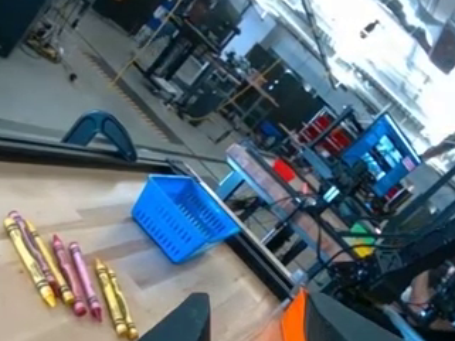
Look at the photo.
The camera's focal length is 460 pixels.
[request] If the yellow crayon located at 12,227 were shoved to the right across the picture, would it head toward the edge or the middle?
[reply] the middle
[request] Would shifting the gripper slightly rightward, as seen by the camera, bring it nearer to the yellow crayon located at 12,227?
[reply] no
